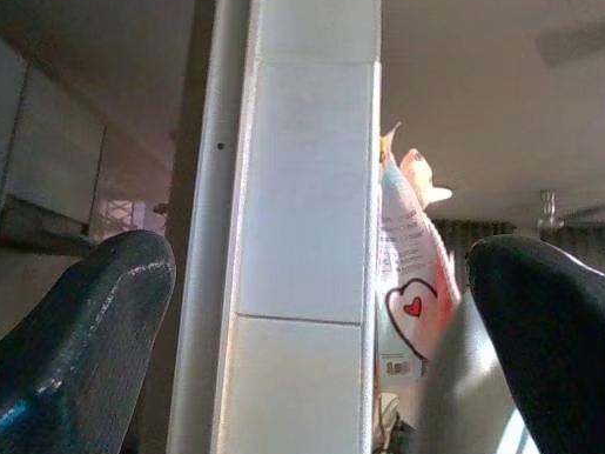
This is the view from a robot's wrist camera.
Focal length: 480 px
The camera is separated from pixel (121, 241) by 3.4 in.
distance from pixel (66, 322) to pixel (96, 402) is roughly 0.5 in
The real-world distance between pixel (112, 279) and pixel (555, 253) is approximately 3.0 in.
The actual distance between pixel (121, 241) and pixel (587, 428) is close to 3.1 in.
